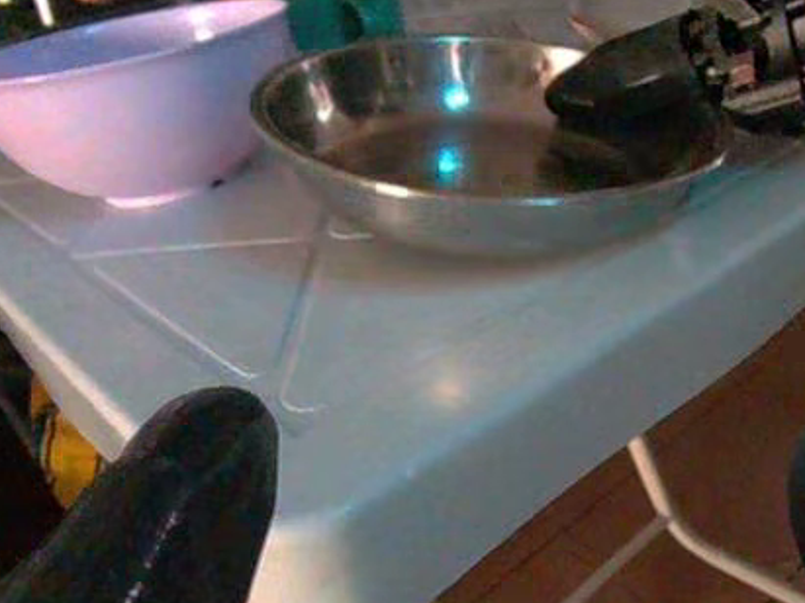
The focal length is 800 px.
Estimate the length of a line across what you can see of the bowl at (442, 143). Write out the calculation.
Actual span ≈ 15.1 cm
Edges: (263, 133), (720, 160)
Apparent span = √((720 - 263)² + (160 - 133)²) = 458 px
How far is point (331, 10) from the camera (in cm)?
41.2
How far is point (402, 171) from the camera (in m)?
0.316
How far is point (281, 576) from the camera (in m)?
0.182
